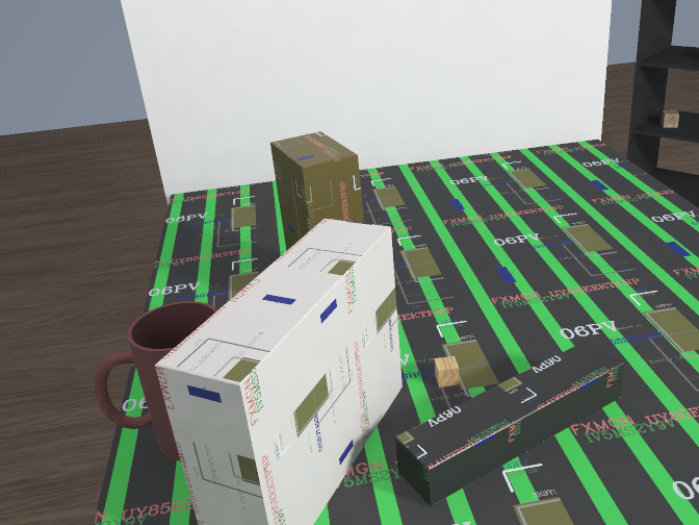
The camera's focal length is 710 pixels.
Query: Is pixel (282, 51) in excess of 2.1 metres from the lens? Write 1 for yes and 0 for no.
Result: 0
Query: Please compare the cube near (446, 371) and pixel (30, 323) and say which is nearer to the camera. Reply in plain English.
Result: Of the cube near (446, 371) and pixel (30, 323), the one in front from the camera's view is the cube near (446, 371).
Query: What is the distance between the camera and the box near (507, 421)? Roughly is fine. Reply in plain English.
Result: The z-distance from the camera to the box near (507, 421) is 0.55 metres.
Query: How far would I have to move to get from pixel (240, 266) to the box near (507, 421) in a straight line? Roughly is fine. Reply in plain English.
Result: The box near (507, 421) lies at a distance from pixel (240, 266) of about 0.46 metres.
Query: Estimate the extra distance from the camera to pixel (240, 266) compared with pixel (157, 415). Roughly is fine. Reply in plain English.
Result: Measured from the camera, pixel (240, 266) sits behind pixel (157, 415) by 0.32 metres.
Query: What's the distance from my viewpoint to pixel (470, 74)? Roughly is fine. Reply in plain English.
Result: The distance between the camera and pixel (470, 74) comes out to 1.15 metres.
